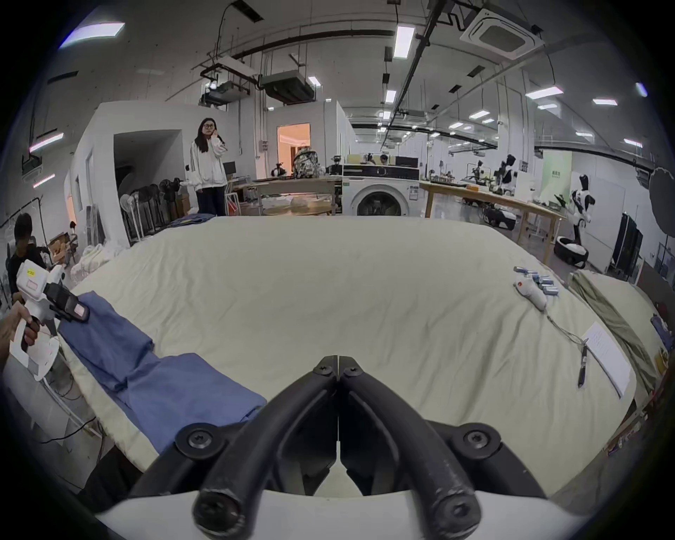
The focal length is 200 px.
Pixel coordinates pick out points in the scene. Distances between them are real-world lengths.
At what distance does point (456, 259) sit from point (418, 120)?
8.83 m

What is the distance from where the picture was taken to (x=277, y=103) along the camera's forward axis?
4.85 m

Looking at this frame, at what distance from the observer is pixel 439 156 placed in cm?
635.6

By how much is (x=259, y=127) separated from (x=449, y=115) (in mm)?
7181

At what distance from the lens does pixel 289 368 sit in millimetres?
262

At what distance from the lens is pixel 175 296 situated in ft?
1.30

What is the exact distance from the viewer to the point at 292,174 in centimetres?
166.7

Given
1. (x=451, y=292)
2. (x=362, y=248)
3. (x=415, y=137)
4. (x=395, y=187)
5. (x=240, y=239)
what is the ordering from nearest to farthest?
(x=451, y=292) → (x=362, y=248) → (x=240, y=239) → (x=395, y=187) → (x=415, y=137)

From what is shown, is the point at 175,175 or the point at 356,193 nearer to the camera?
the point at 356,193

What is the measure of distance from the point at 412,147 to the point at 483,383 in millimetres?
8545

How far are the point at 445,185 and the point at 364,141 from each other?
740.6 centimetres

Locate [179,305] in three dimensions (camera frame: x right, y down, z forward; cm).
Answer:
(-37.1, 8.3, 37.0)

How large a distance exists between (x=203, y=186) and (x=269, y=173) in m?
4.84

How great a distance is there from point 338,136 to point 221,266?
6.58m

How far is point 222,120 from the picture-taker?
164.73 inches

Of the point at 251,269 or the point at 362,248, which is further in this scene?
the point at 362,248

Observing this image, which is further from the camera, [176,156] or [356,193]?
[176,156]

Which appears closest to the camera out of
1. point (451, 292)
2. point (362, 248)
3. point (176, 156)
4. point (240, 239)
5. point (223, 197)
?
point (451, 292)

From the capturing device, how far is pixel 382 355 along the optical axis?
11.01 inches

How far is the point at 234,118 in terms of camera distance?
449.3cm

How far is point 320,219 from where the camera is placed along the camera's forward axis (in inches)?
38.94

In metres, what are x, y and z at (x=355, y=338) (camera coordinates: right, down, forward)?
(0.030, 0.111, 0.312)

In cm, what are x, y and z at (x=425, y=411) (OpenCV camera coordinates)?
(11.0, 17.6, 19.2)
